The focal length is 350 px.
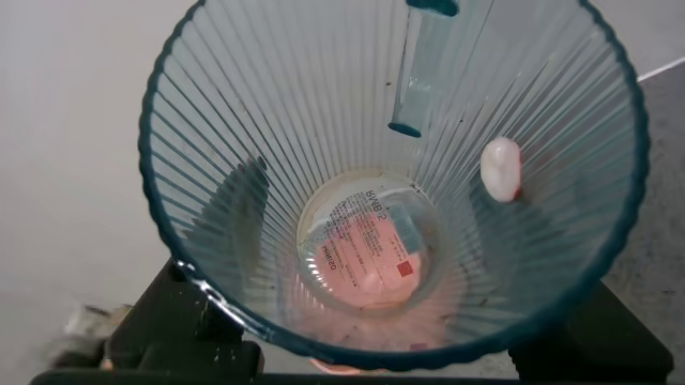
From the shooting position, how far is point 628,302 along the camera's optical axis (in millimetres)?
221

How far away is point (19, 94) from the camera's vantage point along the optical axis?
354 mm

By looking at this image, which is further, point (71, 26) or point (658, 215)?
point (71, 26)

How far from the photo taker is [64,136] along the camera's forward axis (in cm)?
36.3

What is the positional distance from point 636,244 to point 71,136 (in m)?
0.51

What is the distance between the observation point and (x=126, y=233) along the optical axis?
1.282ft

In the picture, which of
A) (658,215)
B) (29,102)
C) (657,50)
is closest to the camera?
(658,215)

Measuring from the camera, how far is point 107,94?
1.150ft

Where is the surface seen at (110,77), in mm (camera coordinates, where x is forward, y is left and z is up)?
(346, 227, 115)

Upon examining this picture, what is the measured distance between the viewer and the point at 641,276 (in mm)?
221

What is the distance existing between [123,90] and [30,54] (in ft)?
0.31

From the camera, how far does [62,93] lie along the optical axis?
13.84 inches

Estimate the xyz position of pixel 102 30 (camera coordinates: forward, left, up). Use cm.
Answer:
(33.4, 22.8, 15.7)

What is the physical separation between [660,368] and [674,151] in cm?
26.5

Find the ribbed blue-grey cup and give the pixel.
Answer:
(320, 139)

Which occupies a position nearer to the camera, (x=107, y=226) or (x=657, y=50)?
(x=657, y=50)

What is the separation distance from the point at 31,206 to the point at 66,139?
0.309ft

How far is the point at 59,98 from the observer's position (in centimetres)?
35.3
